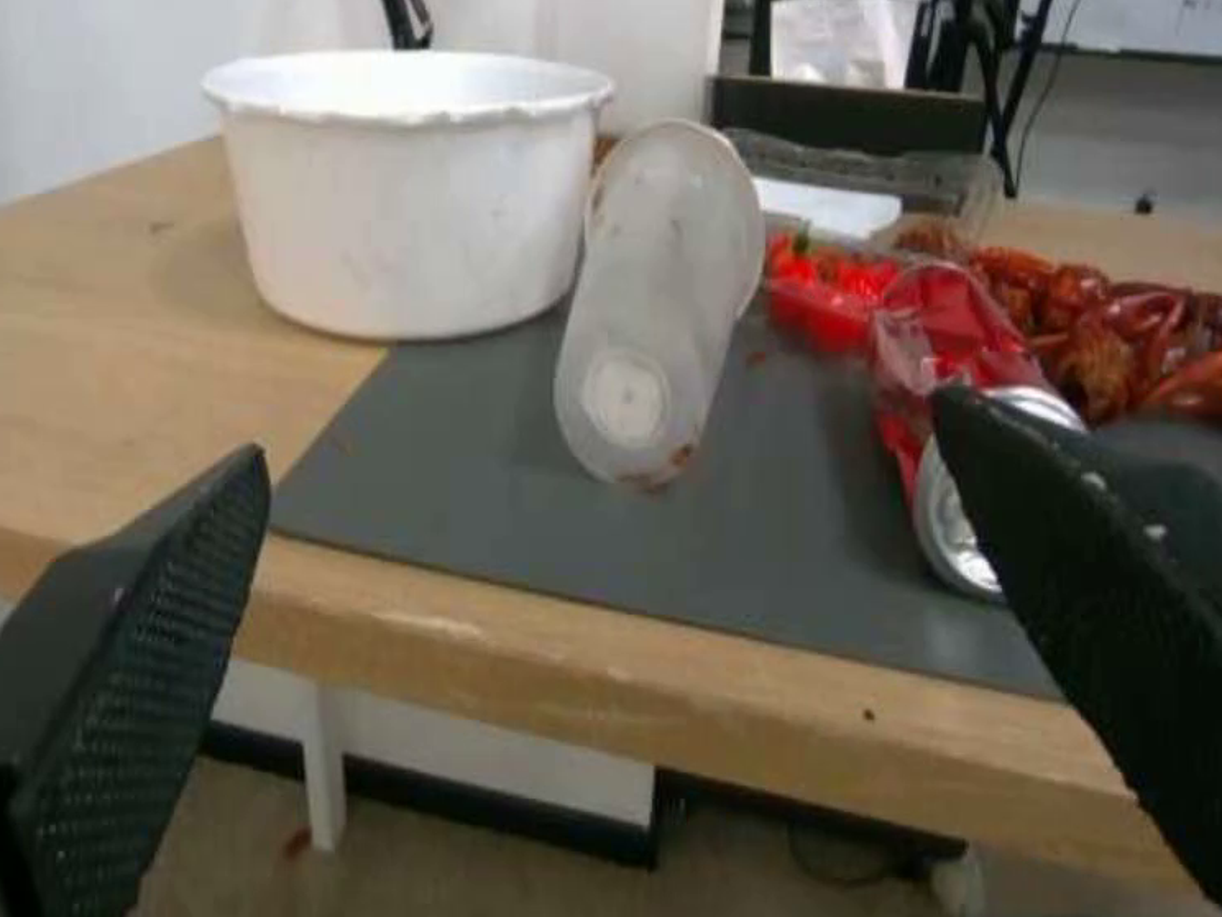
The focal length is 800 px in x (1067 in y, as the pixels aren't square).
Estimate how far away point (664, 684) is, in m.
0.225
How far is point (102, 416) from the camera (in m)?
0.336
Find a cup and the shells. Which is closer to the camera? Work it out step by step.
Cup: at (661, 298), depth ~ 29.8 cm
Shells: at (1137, 332), depth ~ 39.4 cm
Compare the depths: 29.8 < 39.4
Answer: cup
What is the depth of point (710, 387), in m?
0.300
